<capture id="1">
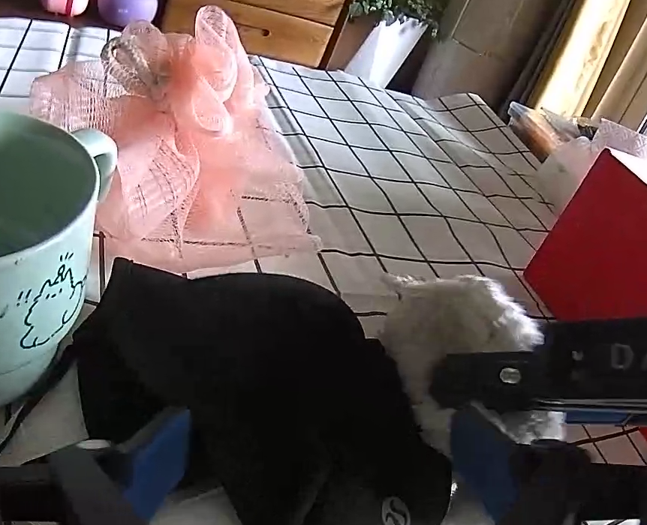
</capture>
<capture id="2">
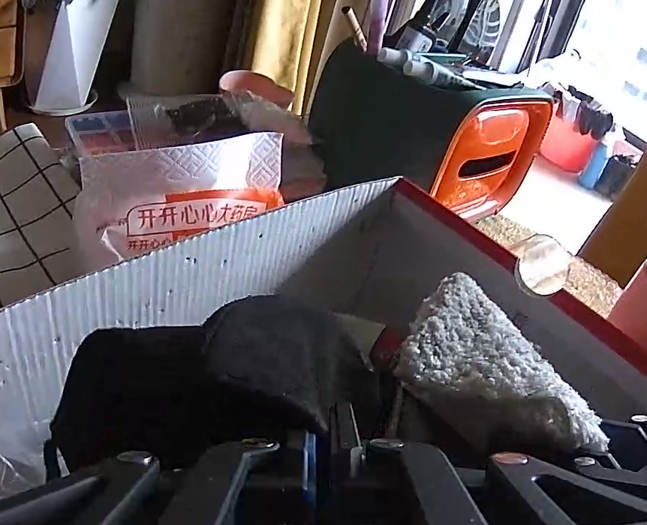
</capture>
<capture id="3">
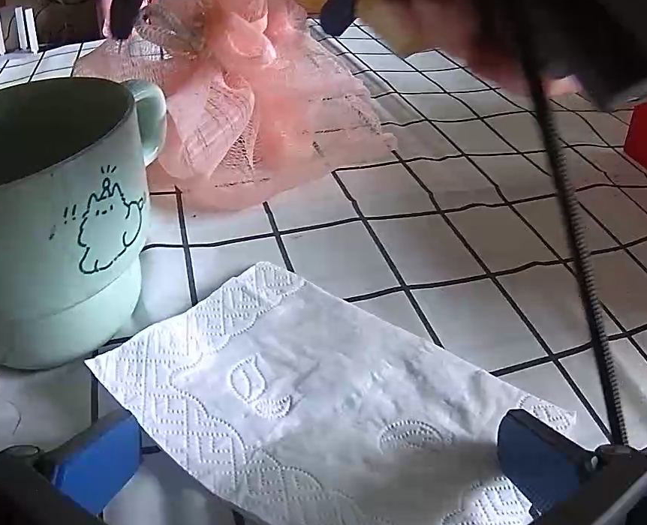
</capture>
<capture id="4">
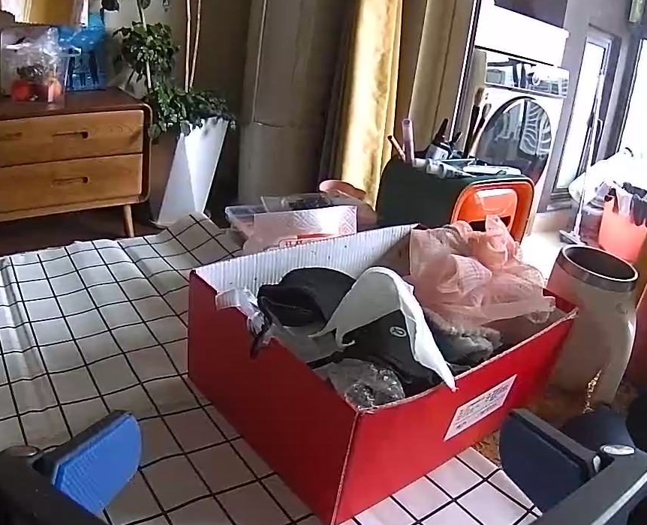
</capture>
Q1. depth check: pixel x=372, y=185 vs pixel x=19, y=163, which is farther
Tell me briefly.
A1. Pixel x=372, y=185 is further away.

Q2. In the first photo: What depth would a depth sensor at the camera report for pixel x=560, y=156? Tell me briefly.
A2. Looks like 50.8 cm.

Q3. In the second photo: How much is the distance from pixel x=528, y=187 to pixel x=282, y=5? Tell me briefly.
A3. Just about 125.5 cm.

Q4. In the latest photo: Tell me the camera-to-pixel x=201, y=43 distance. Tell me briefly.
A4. Roughly 188.8 cm.

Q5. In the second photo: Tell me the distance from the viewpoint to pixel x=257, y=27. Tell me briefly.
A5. It's roughly 144.3 cm from the lens.

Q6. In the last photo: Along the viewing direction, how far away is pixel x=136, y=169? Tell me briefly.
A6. Around 177.2 cm.

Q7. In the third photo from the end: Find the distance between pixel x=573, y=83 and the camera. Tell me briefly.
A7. Around 252.9 cm.

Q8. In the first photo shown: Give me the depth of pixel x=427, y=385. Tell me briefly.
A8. About 17.9 cm from the camera.

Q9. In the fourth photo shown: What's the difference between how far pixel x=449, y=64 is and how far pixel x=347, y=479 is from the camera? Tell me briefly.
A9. 148.5 cm behind.

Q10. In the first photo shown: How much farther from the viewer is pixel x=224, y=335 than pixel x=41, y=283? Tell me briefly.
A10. Pixel x=224, y=335 sits 4.5 cm further back.

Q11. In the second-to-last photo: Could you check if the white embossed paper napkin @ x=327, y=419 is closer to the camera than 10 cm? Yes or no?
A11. No.

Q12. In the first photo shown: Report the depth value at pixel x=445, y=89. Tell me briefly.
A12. Approximately 182.8 cm.

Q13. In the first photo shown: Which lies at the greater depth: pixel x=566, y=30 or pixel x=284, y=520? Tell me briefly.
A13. Pixel x=566, y=30 is more distant.

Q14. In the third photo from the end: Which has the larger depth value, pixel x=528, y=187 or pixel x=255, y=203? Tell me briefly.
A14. It would be pixel x=528, y=187.

